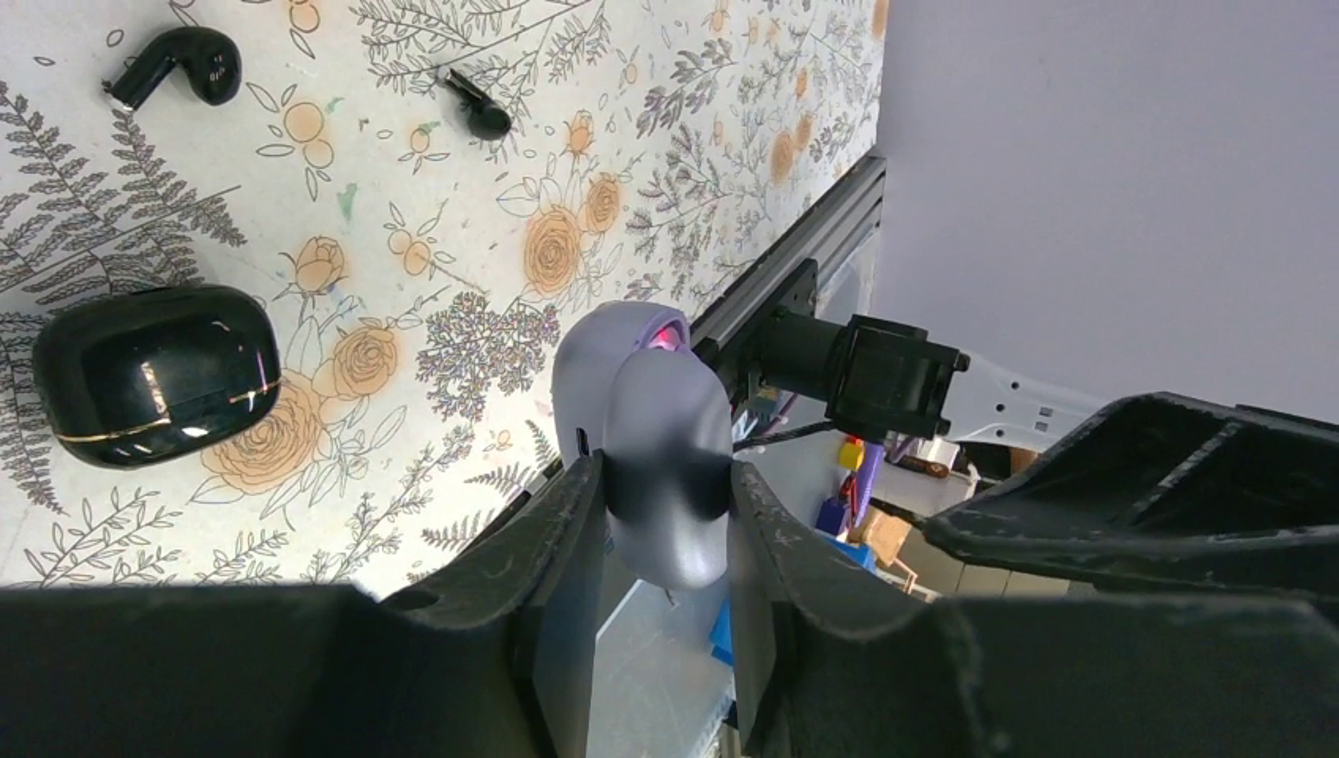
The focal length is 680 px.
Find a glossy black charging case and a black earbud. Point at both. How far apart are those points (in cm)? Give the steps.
Glossy black charging case: at (155, 362), depth ≈ 16.8 cm
Black earbud: at (490, 122), depth ≈ 25.2 cm
Offset in the image plane ≈ 11.1 cm
Depth offset = 25.2 − 16.8 = 8.4 cm
Straight-line distance = √(offset in the image plane² + depth offset²) = √(11.1² + 8.4²) = 13.9 cm
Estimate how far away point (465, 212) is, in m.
0.268
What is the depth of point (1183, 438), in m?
0.173
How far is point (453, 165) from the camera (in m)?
0.257
